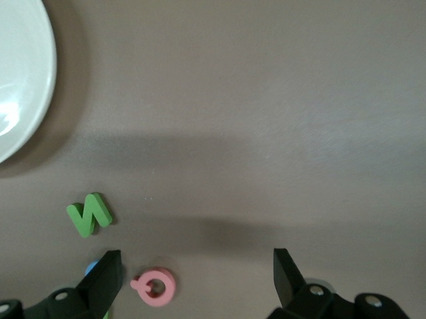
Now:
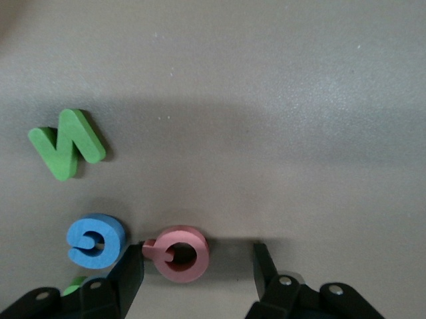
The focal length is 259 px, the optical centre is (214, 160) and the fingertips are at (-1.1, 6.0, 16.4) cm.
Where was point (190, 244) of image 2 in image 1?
[162, 280]
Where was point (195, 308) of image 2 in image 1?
out of view
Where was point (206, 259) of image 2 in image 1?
[172, 291]
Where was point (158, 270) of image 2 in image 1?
[140, 296]
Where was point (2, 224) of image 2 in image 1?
[45, 264]
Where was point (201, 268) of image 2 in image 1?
[168, 297]
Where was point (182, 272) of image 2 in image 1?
[156, 299]
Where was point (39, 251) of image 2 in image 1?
[66, 282]
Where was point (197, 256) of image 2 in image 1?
[166, 288]
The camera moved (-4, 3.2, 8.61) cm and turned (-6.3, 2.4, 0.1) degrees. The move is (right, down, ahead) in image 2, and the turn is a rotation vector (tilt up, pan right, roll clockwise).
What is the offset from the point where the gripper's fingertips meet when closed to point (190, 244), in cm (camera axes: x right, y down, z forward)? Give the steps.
In image 1: (162, 280)
Lens distortion: small
Corrected for the turn = (162, 280) rotated by (6.3, -2.4, -0.1) degrees = (153, 248)
Shift in x = 153 − 190 = -37 px
Pixels from centre = 153 − 214 = -61 px
Depth = (focal length × move right − pixels from centre × move ahead) / shift = (259 × (-4) − (-61) × 8.61) / (-37) = (-1036 − (-525.21)) / (-37) = -510.79 / (-37) = 13.8 cm
Right of the camera = (x − centre x) × depth / focal length = (190 − 214) × 13.8 / 259 = -1.3 cm
Down from the camera = (y − centre y) × depth / focal length = (244 − 160) × 13.8 / 259 = 4.5 cm
Offset = (right, down, depth) − fingertips = (-1.3, 4.5, 13.8) − (-1.1, 6.0, 16.4) = (-0.2, -1.5, -2.6) cm
Is that point where the fingertips would close? maybe
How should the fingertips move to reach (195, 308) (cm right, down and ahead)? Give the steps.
In image 1: out of view, so can't triangulate
Estimated depth ≈ 16.0 cm
Right of the camera = (x − centre x) × depth / focal length = (195 − 214) × 16.0 / 259 = -1.2 cm
Down from the camera = (y − centre y) × depth / focal length = (308 − 160) × 16.0 / 259 = 9.1 cm
Offset = (right, down, depth) − fingertips = (-1.2, 9.1, 16.0) − (-1.1, 6.0, 16.4) = (-0.1, 3.1, -0.4) cm
Is that point where the fingertips would close? no
